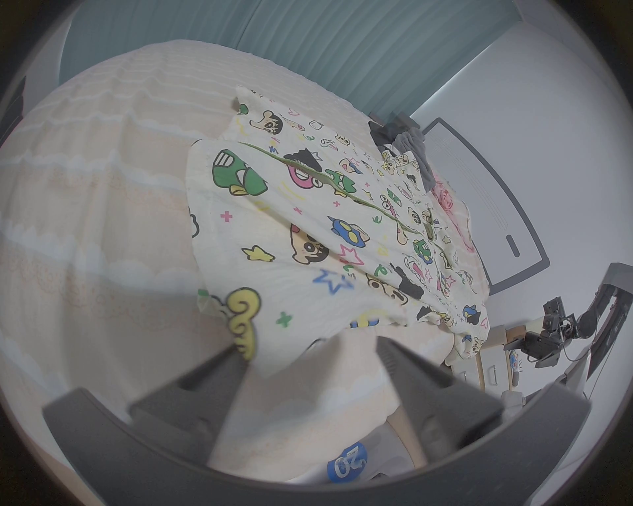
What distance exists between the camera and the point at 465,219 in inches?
31.04

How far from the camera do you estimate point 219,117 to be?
0.162 m

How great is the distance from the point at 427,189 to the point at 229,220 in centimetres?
68.2

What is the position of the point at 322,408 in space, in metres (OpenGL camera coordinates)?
(0.004, -0.098, -0.085)

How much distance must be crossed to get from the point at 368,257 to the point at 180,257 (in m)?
0.152

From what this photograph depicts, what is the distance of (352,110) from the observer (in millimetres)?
778

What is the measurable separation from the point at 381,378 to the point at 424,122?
2148 millimetres

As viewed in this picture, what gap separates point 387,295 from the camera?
0.153 meters

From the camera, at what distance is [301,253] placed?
0.130 m

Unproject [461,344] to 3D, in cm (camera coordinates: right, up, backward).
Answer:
(27.0, -16.9, -23.4)

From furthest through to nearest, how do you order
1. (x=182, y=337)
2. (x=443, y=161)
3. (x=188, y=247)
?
(x=443, y=161), (x=188, y=247), (x=182, y=337)

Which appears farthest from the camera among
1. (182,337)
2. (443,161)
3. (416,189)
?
(443,161)

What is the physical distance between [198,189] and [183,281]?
0.240 ft

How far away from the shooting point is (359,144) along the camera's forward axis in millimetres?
417

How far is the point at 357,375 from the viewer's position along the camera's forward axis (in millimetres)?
108

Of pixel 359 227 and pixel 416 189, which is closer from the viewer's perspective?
pixel 359 227

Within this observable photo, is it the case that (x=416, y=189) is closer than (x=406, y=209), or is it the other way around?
(x=406, y=209)

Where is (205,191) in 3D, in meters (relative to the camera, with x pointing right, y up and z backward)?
(-0.085, 0.048, -0.113)

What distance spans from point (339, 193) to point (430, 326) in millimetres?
209

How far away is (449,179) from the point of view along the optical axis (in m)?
1.062

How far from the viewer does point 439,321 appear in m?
0.192

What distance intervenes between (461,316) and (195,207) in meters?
0.420
